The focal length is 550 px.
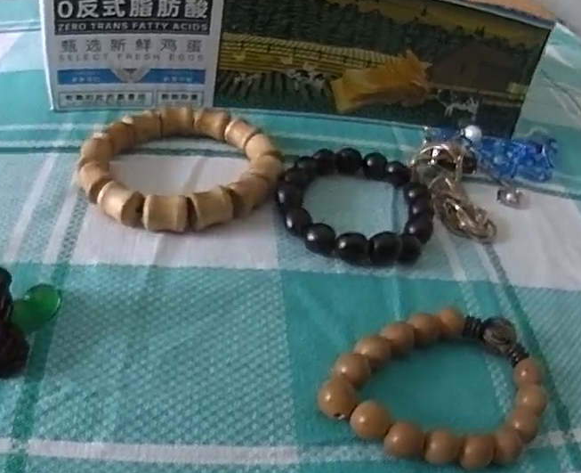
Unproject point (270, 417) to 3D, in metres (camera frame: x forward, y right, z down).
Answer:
(0.150, -0.005, 0.051)

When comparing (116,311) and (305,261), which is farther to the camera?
(305,261)

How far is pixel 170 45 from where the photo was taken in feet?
0.838

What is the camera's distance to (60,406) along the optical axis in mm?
139

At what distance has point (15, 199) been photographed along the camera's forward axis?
0.675 ft

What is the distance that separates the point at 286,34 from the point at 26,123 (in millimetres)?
136

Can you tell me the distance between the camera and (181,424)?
5.62 inches

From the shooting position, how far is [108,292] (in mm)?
174

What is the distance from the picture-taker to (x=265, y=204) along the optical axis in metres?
0.226

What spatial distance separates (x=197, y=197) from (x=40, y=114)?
0.122 m

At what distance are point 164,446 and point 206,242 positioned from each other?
8.5 centimetres

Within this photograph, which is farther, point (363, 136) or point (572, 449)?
point (363, 136)

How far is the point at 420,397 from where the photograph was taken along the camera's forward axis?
0.164 metres

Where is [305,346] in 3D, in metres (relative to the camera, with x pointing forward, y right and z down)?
(0.172, 0.005, 0.035)

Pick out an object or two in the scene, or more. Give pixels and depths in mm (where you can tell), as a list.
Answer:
- round-bead brown bracelet [436,389]
- open cardboard box [298,46]: 267 mm
- light wooden bracelet [178,168]
- black bead bracelet [353,207]
- gold chain [458,193]
- green bead [38,305]: 163 mm

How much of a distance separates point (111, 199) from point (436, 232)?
135 mm

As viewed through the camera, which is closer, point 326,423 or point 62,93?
point 326,423

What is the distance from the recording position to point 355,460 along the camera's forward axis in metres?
0.144
